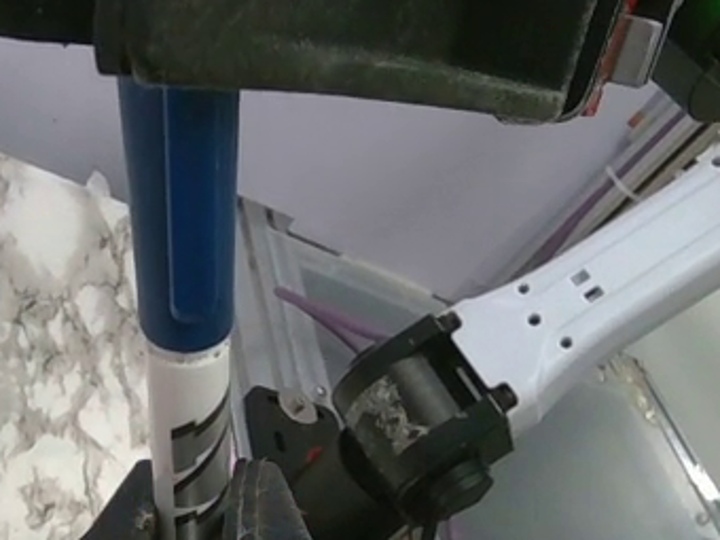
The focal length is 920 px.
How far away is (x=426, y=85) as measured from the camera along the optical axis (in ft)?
0.353

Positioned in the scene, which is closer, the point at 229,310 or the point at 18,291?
the point at 229,310

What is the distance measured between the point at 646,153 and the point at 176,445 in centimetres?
70.7

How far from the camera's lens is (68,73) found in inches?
24.90

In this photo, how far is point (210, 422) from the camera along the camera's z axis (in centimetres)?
11.0

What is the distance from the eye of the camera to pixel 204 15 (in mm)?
76

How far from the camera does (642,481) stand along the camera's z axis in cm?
86.6

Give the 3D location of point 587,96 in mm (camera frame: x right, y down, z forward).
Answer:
(32, -24, 138)

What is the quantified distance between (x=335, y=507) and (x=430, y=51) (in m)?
0.408

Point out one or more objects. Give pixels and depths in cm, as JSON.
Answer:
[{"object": "white pen", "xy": [193, 411], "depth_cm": 10.8}, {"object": "blue cap", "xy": [176, 206], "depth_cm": 9.5}]

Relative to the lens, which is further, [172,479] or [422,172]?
[422,172]

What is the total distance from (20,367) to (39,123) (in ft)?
0.776

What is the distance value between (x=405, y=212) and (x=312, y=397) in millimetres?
231

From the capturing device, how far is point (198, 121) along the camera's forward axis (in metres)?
0.090

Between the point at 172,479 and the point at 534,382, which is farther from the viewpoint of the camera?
the point at 534,382

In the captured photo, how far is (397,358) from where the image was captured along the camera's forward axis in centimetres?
45.7

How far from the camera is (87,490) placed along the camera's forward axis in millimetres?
446

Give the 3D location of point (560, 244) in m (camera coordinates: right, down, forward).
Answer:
(0.169, -0.020, 0.819)
